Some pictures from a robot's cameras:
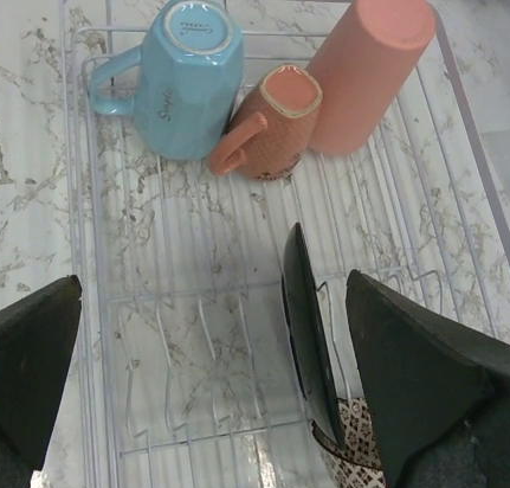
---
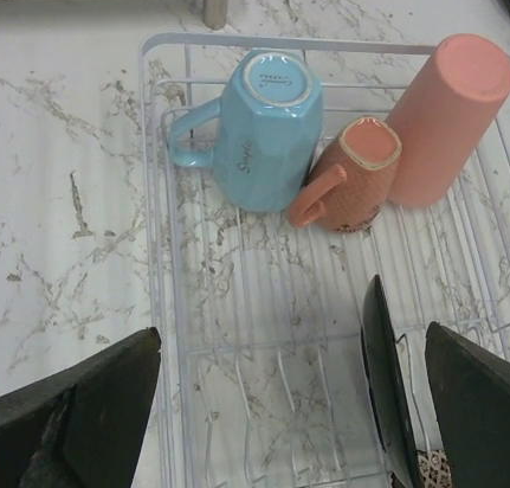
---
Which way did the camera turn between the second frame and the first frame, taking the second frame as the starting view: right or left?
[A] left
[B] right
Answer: B
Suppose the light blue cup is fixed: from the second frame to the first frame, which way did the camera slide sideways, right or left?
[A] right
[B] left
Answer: A
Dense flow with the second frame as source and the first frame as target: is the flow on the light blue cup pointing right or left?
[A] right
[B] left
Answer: B
